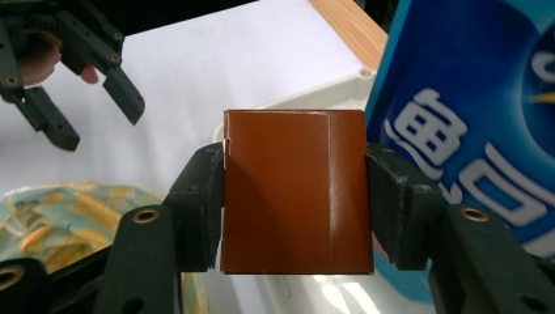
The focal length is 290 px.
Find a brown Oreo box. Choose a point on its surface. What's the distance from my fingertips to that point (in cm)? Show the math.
Where the fingertips would meet: at (299, 173), depth ≈ 11.2 cm
Brown Oreo box: at (297, 232), depth ≈ 9.1 cm
Ahead = object depth − fingertip depth = 9.1 − 11.2 = -2.1 cm
Right of the fingertips ≈ -0.2 cm
Down from the fingertips ≈ 1.8 cm
Straight-line distance = √(ahead² + right² + down²) = √((-2.1)² + (-0.2)² + 1.8²) = 2.8 cm
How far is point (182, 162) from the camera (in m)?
0.313
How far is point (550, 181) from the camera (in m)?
0.110
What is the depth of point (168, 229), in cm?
6.3
